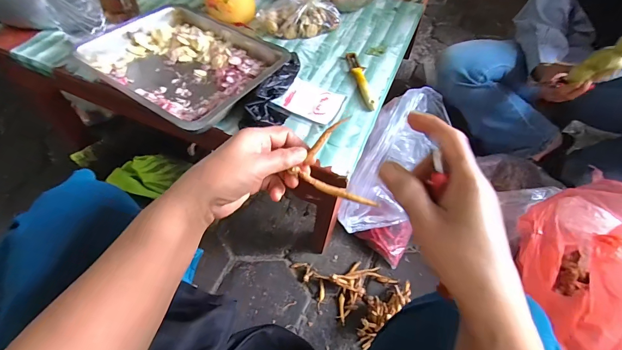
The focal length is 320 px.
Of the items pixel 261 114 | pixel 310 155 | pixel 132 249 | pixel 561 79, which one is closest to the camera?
pixel 132 249

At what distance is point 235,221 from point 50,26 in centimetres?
57.0

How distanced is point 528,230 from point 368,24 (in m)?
0.606

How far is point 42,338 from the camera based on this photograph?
24.3 cm

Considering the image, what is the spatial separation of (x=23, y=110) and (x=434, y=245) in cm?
118.4

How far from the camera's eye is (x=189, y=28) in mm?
690

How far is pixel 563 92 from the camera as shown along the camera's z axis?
2.216ft

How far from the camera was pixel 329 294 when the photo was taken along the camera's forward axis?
2.426 ft

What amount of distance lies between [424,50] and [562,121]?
583 mm

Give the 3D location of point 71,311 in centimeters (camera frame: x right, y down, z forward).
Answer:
(-19.0, 10.8, 25.2)

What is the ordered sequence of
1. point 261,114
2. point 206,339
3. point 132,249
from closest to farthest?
1. point 132,249
2. point 206,339
3. point 261,114

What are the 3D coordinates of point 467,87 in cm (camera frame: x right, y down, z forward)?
(38.7, -21.6, 78.5)

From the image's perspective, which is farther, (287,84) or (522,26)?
(522,26)

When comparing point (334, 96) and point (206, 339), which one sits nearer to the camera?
point (206, 339)

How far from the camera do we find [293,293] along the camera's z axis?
2.416 ft

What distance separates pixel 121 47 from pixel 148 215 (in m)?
0.513

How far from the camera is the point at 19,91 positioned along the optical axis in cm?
96.8

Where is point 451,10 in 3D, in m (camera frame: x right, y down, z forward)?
(0.683, -0.803, 1.548)

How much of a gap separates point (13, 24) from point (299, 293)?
0.856 m

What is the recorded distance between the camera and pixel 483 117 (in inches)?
33.73

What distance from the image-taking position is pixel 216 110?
1.691ft

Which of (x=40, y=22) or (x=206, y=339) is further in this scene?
(x=40, y=22)

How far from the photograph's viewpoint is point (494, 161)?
92.8 centimetres
